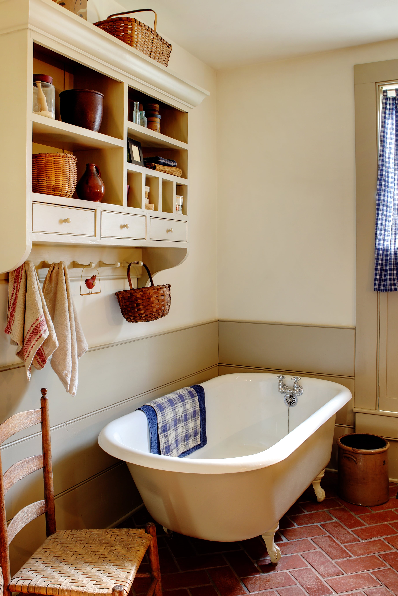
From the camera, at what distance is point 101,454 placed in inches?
103

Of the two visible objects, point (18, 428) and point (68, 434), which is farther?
point (68, 434)

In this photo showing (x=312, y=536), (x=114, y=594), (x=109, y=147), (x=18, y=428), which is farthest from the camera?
(x=312, y=536)

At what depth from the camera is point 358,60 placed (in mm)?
3390

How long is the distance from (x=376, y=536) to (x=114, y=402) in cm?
155

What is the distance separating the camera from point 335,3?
2784mm

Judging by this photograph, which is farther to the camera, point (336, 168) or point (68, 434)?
point (336, 168)

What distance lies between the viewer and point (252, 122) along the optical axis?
3699mm

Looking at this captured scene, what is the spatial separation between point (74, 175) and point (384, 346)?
2.32m

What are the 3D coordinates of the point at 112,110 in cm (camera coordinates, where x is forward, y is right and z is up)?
(224, -37, 81)

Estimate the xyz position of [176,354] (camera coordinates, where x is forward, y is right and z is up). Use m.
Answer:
(3.30, -0.15, -0.36)

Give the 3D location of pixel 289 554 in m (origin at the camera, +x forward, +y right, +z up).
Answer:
(2.55, 0.44, -1.26)

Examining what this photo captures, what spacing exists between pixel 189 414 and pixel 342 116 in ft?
7.06

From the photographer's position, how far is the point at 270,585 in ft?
7.51

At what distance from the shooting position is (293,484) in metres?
2.45

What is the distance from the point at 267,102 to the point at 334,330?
1.64 meters

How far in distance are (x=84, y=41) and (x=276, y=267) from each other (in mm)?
2130

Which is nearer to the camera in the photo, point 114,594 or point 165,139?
point 114,594

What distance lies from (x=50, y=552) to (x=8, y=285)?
1.00 meters

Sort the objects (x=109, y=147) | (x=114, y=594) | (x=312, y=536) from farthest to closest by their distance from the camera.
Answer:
(x=312, y=536) → (x=109, y=147) → (x=114, y=594)

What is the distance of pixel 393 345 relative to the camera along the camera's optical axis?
336cm

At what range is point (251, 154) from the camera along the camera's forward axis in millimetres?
3716

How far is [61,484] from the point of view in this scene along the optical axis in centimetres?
236
